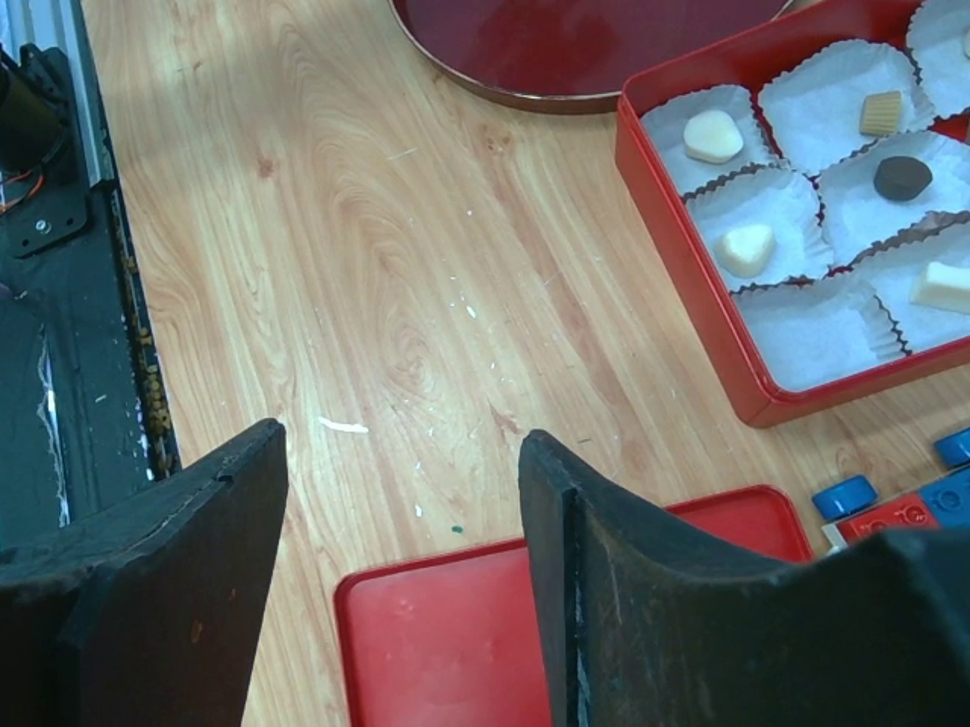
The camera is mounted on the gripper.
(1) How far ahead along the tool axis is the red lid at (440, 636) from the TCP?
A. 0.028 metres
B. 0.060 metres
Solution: A
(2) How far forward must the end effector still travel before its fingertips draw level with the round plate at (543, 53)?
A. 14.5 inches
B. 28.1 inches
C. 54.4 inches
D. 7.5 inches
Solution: A
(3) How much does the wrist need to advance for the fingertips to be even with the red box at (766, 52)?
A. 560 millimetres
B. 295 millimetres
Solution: B
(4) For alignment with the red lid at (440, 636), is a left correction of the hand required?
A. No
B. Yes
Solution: A
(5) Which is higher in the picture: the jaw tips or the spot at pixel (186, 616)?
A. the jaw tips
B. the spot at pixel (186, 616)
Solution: A
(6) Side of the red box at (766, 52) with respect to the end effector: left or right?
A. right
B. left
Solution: A
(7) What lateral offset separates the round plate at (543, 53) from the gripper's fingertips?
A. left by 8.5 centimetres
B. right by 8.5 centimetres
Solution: B
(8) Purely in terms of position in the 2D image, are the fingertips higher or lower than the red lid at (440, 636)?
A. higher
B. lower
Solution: A
